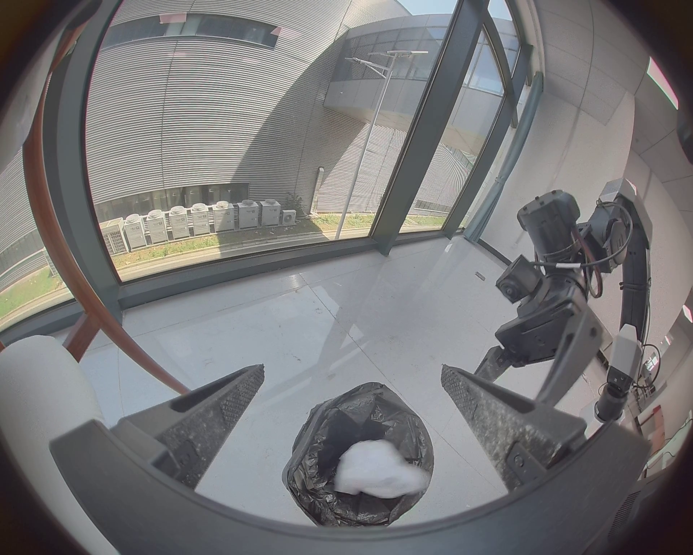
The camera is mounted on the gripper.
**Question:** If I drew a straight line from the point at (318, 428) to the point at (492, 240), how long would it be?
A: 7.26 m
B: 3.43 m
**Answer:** B: 3.43 m

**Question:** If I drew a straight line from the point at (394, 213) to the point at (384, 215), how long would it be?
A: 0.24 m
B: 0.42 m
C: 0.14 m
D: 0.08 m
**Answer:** D: 0.08 m

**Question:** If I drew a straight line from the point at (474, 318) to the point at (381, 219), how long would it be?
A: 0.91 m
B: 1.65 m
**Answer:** A: 0.91 m

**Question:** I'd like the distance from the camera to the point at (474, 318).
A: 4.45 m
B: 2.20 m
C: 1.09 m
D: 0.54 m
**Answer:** C: 1.09 m

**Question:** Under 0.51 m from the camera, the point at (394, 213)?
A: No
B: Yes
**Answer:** A: No

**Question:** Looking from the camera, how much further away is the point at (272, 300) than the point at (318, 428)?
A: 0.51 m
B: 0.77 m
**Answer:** A: 0.51 m

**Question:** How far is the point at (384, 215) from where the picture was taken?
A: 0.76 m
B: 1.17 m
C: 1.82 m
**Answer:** B: 1.17 m

